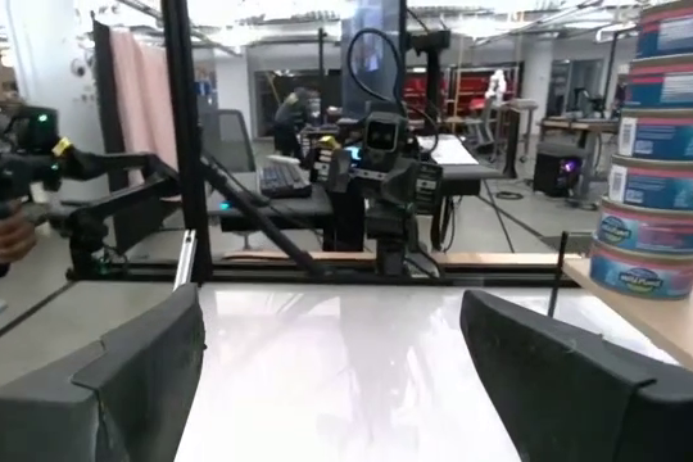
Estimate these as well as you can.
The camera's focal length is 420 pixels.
the top can at (x=671, y=21) along-axis offset from the jaw tips	268 millimetres.
fingertip aim correction toward the top can at (x=671, y=21)	Right: 281 millimetres, up: 98 millimetres.
